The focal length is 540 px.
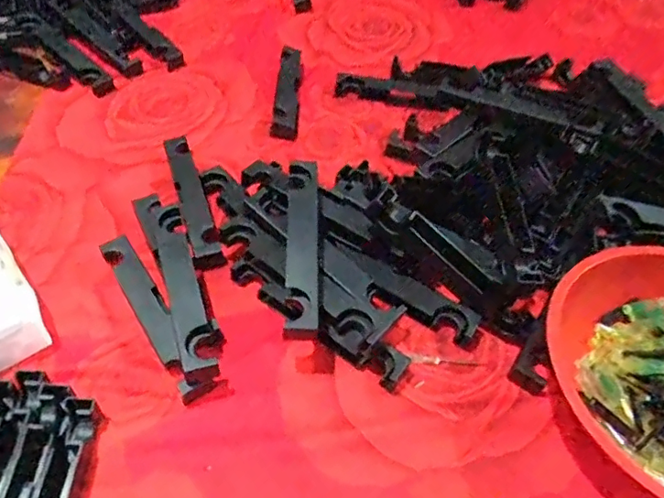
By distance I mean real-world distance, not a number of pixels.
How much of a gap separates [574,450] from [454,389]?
4.25 inches

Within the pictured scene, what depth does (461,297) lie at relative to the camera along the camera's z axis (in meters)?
0.533

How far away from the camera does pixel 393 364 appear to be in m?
0.501

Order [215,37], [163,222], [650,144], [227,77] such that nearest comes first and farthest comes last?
[163,222], [650,144], [227,77], [215,37]

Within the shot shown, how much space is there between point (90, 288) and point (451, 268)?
0.366 metres

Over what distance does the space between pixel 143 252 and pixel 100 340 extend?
104mm

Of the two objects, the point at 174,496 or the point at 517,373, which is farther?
the point at 517,373

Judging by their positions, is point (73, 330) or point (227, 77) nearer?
point (73, 330)

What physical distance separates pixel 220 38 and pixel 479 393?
0.713m

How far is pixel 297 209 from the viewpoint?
0.532m

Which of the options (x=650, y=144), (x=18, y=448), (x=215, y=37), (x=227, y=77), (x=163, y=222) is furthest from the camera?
(x=215, y=37)

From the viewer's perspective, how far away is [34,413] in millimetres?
430

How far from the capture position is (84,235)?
58.7 cm

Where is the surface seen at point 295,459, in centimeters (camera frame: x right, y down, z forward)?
(-3.1, 17.6, 45.1)

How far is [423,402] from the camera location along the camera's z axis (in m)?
0.490

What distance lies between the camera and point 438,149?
0.652 meters

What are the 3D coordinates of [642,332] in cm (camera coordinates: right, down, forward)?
(29.8, 8.1, 53.5)

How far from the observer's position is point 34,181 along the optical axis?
2.086 feet

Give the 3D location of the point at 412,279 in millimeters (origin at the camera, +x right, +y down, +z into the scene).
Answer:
(80, 31, 544)

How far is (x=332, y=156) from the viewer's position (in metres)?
0.704

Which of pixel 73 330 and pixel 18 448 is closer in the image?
pixel 18 448

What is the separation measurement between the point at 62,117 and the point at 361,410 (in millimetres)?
553

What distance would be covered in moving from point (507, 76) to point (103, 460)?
2.178ft
